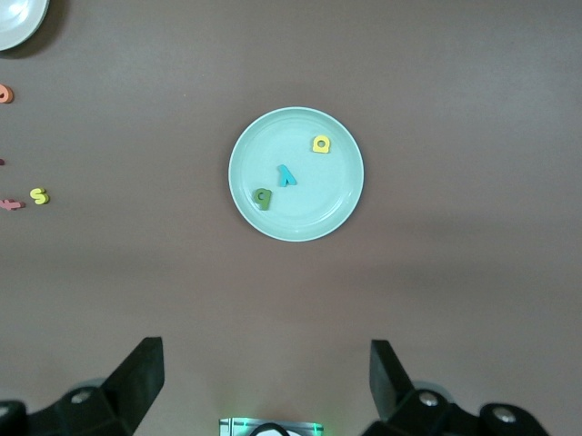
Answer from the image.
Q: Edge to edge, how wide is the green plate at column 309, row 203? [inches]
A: 7.9 in
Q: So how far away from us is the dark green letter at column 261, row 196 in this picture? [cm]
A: 54.4 cm
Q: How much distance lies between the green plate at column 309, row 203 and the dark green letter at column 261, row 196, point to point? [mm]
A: 76 mm
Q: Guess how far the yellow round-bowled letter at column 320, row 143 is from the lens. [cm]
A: 52.4 cm
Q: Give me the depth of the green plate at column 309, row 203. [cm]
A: 54.9 cm
